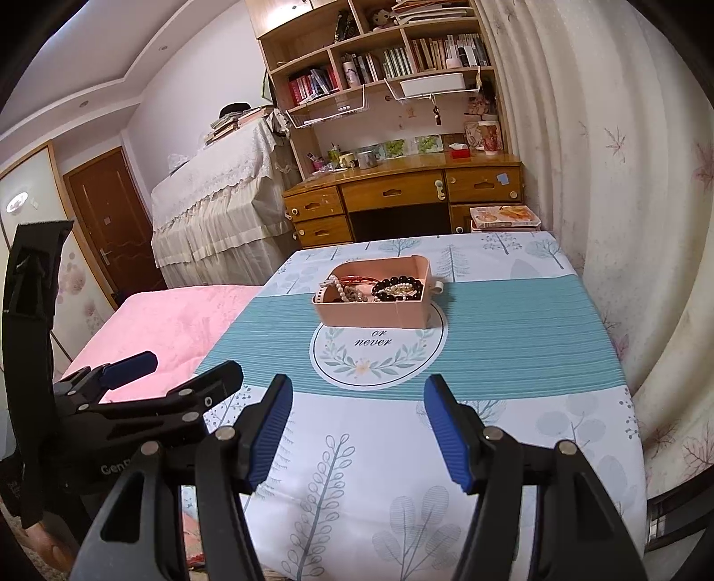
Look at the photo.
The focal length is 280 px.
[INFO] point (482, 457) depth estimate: 6.9 centimetres
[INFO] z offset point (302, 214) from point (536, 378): 112.6 centimetres
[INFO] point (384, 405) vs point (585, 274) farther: point (585, 274)
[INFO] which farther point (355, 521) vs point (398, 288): point (398, 288)
